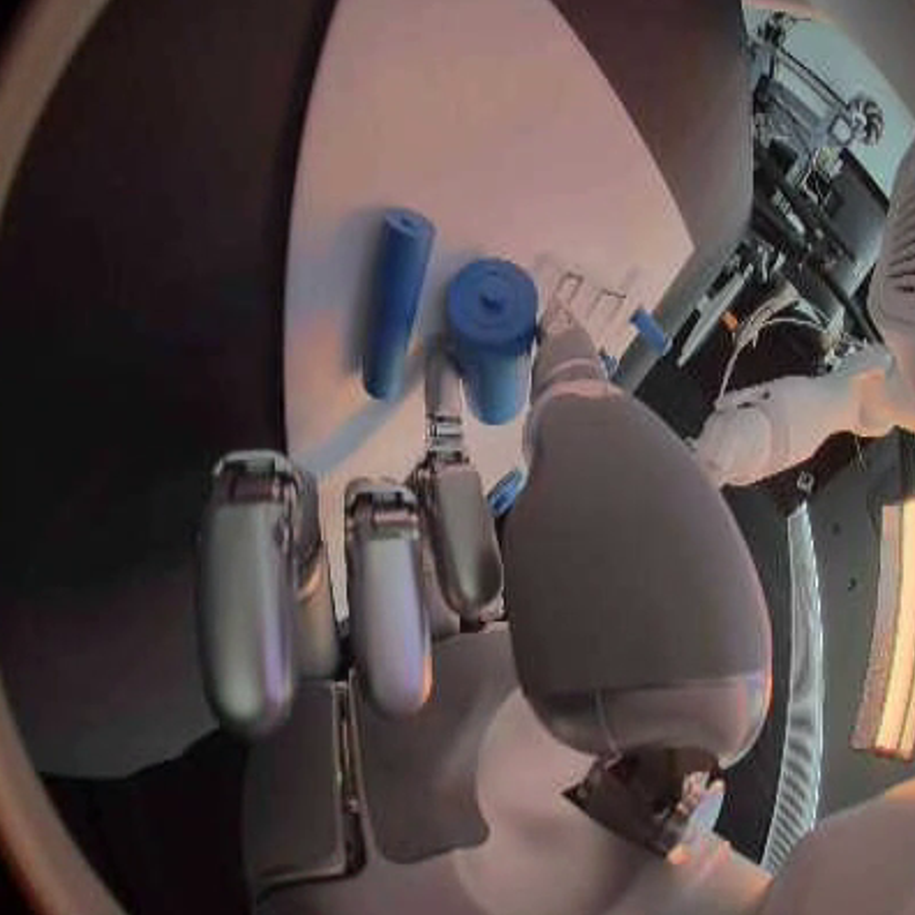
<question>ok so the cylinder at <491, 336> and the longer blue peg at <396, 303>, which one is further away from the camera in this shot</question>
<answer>The cylinder is further away.</answer>
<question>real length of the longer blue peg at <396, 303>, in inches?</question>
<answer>Roughly 2.0 in.</answer>
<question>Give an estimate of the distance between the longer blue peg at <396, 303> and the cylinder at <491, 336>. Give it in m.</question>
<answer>Estimated: 0.041 m.</answer>
